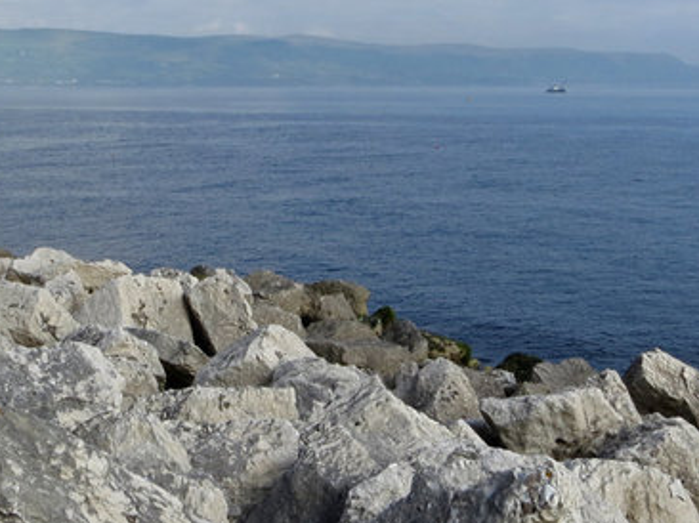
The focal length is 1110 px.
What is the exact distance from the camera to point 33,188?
6268 cm

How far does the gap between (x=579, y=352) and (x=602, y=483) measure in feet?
70.3

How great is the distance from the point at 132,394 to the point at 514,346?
799 inches

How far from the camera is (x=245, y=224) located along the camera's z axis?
168ft

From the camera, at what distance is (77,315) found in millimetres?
20212

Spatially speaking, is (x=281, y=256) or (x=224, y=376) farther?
(x=281, y=256)

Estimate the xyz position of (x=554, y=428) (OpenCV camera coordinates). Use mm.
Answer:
(2668, 2186, 15173)

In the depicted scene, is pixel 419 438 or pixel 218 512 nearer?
pixel 218 512

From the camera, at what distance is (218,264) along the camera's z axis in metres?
42.1

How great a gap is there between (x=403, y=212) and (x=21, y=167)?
31498mm

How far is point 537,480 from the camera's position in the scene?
6.81 m

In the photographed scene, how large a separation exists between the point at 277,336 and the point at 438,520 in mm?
9007

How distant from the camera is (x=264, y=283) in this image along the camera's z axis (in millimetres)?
32790

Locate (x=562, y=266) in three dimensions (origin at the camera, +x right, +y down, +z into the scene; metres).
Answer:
(8.04, 0.14, 43.58)

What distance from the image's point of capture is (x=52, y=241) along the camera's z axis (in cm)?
4563

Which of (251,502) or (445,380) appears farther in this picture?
(445,380)

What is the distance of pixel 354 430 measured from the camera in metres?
11.3

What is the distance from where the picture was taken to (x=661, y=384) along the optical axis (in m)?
19.1

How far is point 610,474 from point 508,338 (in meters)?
22.2

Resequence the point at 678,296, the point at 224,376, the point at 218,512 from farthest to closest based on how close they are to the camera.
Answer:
1. the point at 678,296
2. the point at 224,376
3. the point at 218,512

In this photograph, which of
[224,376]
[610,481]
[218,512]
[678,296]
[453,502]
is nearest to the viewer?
[453,502]

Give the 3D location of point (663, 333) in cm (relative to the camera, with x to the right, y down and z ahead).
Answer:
(920, 207, 3426)

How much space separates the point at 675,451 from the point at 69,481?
930 centimetres
